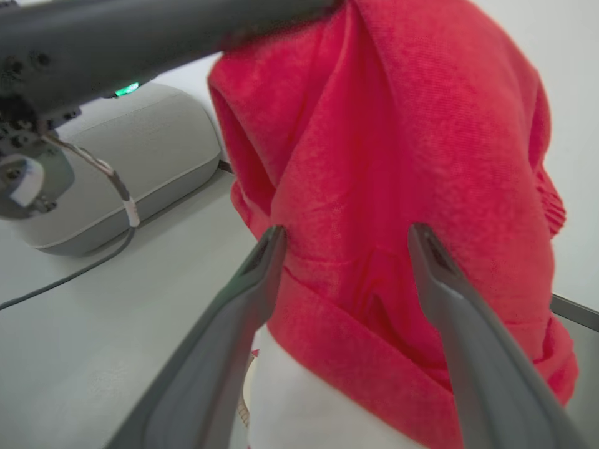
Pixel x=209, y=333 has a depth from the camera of 7cm.
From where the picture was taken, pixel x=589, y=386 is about 47cm away.
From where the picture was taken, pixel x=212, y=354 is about 7cm away.
